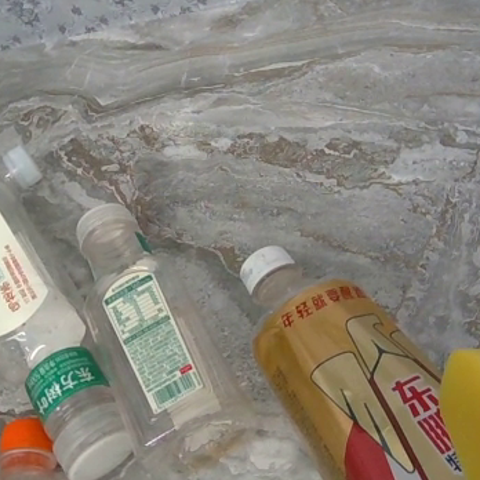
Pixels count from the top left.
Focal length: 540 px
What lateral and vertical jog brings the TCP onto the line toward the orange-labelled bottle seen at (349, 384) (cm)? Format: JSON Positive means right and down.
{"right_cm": 7.2, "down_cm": 9.8}
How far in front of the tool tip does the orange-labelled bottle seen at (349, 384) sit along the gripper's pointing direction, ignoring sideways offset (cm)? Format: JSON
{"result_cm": 9.3}
